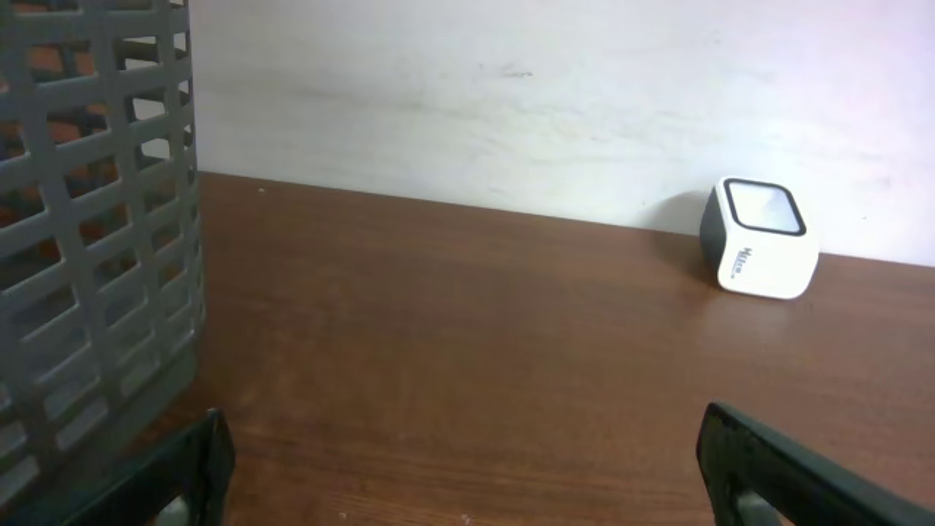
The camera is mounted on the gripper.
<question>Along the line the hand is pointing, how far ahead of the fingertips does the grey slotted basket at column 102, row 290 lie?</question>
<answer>around 123 millimetres</answer>
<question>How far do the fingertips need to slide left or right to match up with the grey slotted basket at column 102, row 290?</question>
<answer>left: 173 millimetres</answer>
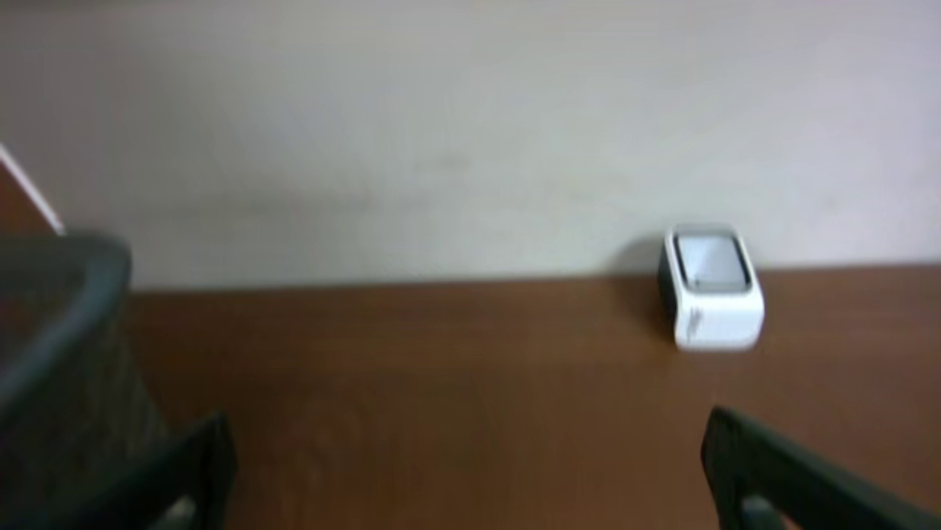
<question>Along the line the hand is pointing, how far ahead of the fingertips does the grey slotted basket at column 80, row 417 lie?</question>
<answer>around 92 millimetres</answer>
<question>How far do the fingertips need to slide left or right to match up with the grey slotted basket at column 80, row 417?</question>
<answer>left: 179 millimetres</answer>
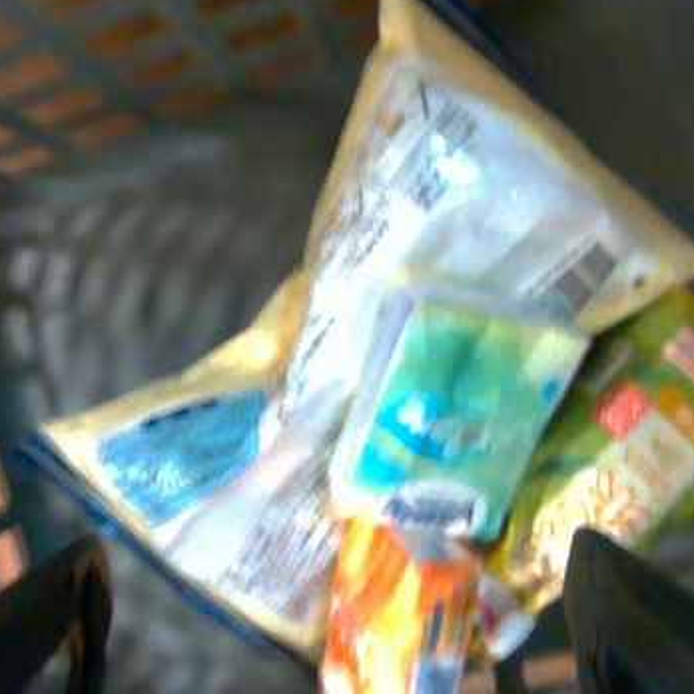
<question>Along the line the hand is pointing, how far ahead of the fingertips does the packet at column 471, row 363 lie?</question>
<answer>around 97 millimetres</answer>
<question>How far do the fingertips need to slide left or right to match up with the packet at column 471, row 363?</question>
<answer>right: 38 millimetres</answer>
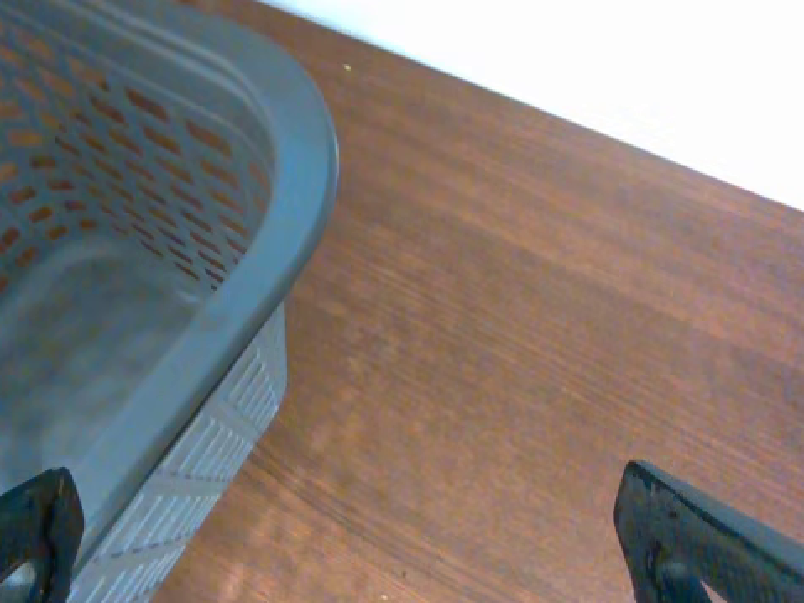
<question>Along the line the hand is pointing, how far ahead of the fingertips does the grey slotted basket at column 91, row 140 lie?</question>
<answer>around 259 millimetres</answer>
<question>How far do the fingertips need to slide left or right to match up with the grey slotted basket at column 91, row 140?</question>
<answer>left: 155 millimetres</answer>
